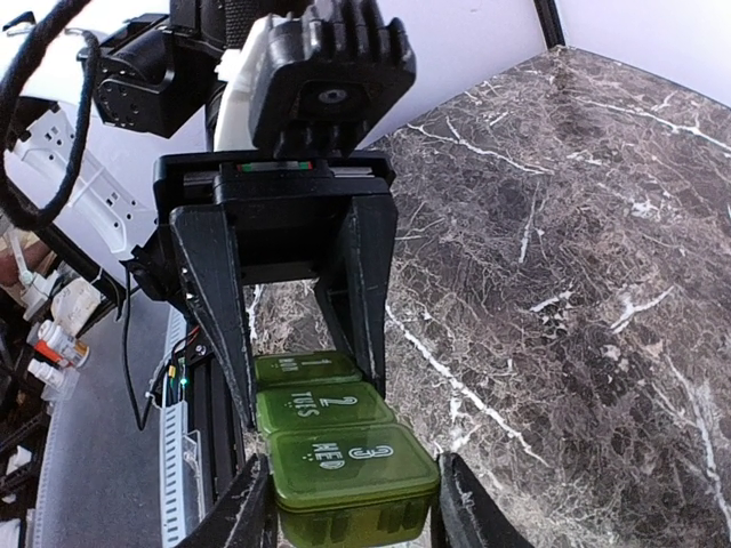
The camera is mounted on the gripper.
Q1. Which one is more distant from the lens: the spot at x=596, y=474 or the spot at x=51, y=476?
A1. the spot at x=51, y=476

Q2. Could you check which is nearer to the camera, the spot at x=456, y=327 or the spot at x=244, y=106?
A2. the spot at x=244, y=106

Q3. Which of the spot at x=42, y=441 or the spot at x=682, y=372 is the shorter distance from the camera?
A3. the spot at x=682, y=372

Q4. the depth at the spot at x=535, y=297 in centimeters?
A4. ~31.3 centimetres

